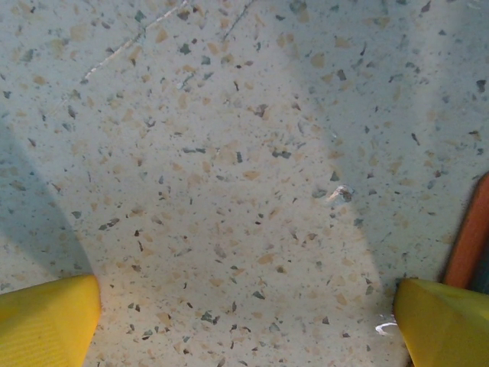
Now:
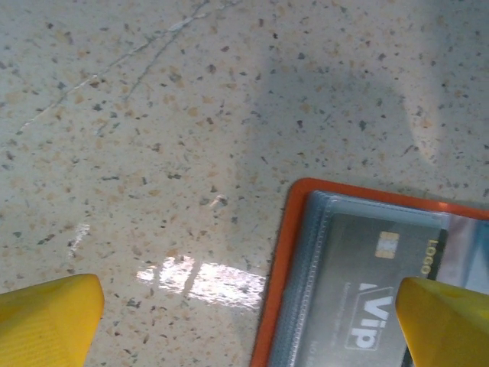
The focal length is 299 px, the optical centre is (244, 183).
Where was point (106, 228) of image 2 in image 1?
[183, 218]
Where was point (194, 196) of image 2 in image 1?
[306, 185]
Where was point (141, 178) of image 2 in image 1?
[235, 153]
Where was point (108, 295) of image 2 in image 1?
[178, 303]
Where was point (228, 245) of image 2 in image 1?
[344, 256]
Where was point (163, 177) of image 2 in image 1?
[266, 154]
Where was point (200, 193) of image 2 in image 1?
[315, 180]
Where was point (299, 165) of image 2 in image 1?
[468, 150]
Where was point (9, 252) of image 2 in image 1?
[66, 236]
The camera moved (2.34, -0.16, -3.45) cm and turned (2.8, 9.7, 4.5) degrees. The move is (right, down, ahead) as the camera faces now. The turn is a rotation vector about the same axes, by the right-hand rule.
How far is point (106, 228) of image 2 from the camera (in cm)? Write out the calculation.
In image 1: (183, 218)
Lens distortion: small
With the camera's turn undone = (183, 218) rotated by (-2.8, -9.7, -4.5) degrees = (131, 242)
Parallax in x = 131 − 106 = 25 px
Pixels from centre = 131 − 244 = -113 px
Depth = (focal length × move right − pixels from centre × move ahead) / parallax = (299 × 2.34 − (-113) × (-3.45)) / 25 = (699.66 − 389.85) / 25 = 309.81 / 25 = 12.4 cm
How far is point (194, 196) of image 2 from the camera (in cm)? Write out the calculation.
In image 1: (306, 185)
Lens distortion: small
With the camera's turn undone = (306, 185) rotated by (-2.8, -9.7, -4.5) degrees = (255, 197)
Parallax in x = 255 − 194 = 61 px
Pixels from centre = 255 − 244 = 11 px
Depth = (focal length × move right − pixels from centre × move ahead) / parallax = (299 × 2.34 − 11 × (-3.45)) / 61 = (699.66 − (-37.95)) / 61 = 737.61 / 61 = 12.1 cm
